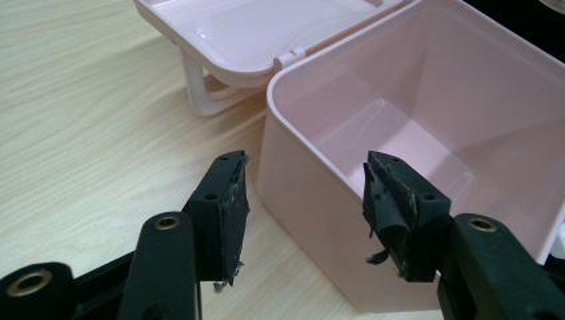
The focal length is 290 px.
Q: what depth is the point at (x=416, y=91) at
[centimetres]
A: ~31.6 centimetres.
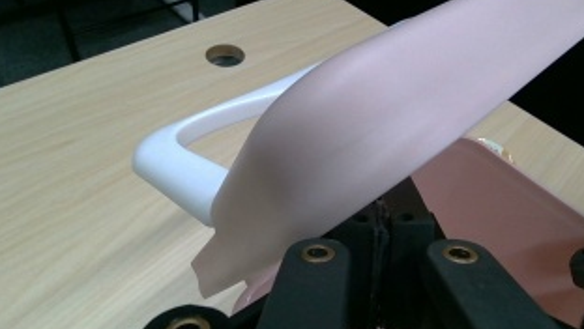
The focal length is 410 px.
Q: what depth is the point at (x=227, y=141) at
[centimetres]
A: ~43.8 centimetres.
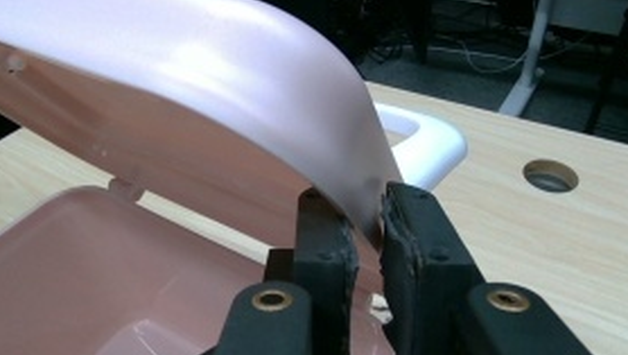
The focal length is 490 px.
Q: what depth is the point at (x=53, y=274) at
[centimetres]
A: ~28.7 centimetres.
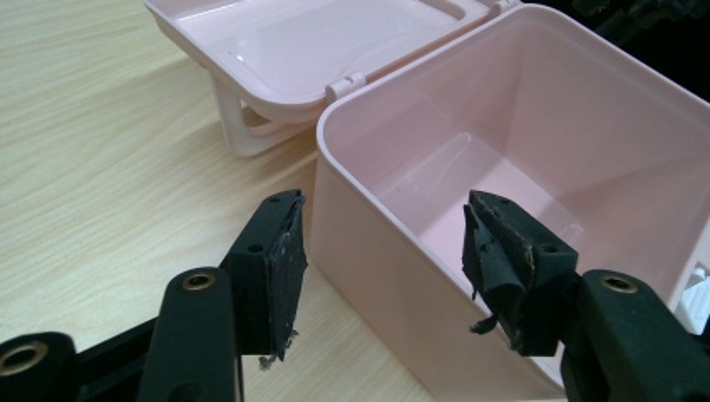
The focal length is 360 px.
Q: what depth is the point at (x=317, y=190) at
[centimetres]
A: ~18.1 centimetres.
